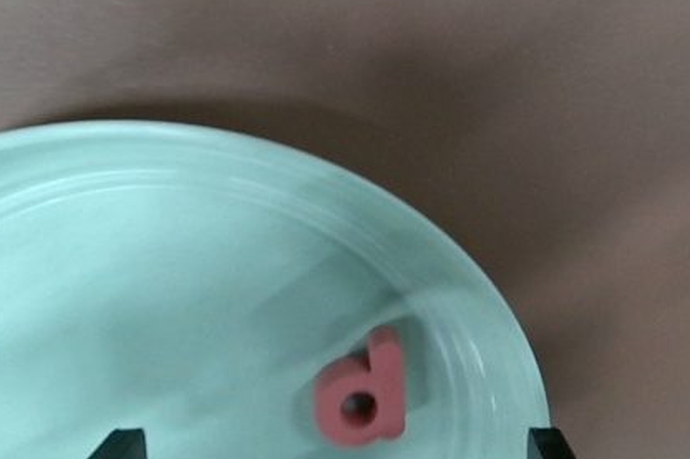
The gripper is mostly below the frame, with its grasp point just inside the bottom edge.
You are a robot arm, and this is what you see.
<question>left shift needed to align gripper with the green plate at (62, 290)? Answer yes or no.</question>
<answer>yes</answer>
